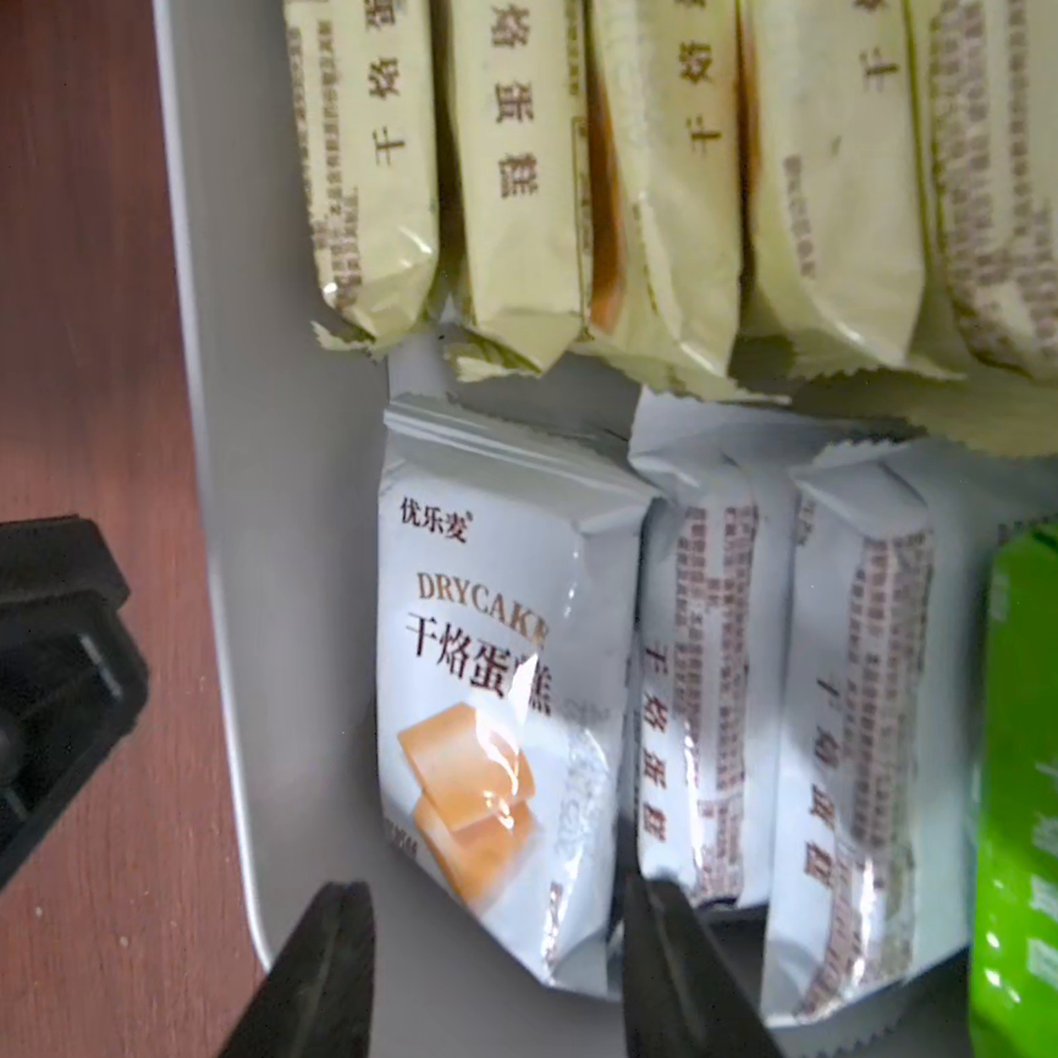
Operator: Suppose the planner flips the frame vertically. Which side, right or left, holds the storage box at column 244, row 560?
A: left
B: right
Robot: A
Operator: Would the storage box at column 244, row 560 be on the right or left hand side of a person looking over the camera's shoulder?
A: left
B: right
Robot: A
